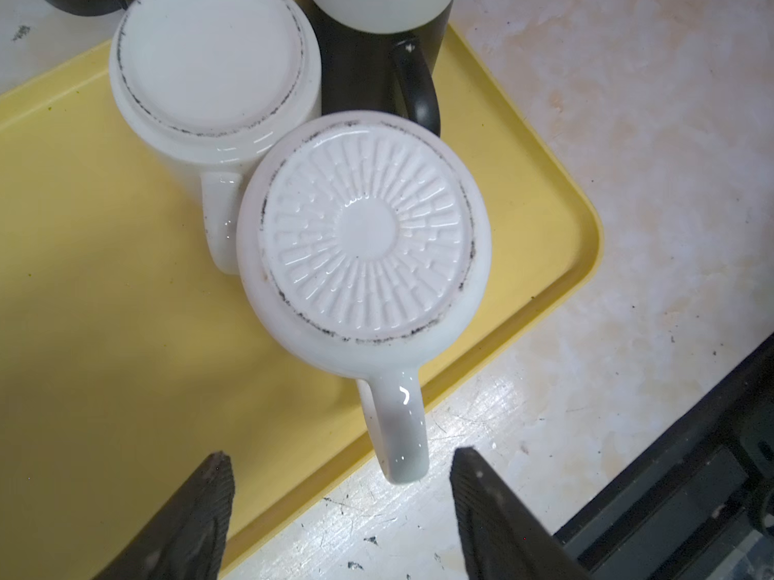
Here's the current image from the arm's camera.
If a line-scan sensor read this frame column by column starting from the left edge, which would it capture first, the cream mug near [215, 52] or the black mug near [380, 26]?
the cream mug
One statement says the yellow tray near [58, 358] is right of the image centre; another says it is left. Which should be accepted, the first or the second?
the second
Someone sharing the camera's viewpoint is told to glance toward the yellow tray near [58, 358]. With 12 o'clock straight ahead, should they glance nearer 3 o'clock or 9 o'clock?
9 o'clock
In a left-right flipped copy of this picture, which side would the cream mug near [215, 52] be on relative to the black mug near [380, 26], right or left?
right
